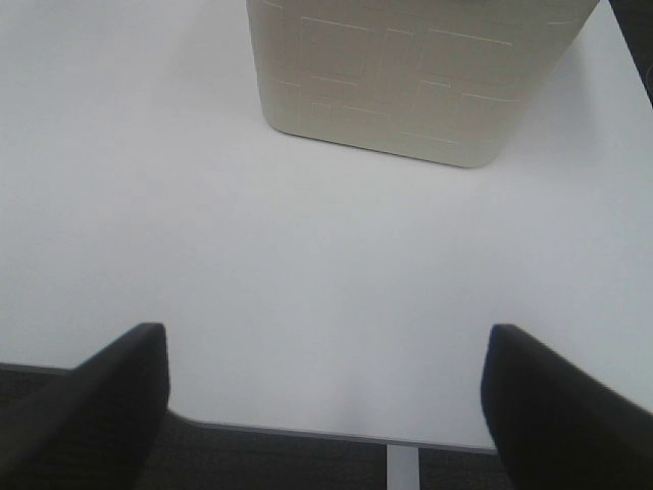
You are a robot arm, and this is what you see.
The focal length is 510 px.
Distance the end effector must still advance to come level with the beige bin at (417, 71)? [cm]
21.7
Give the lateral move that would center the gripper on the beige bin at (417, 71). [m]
right by 0.059
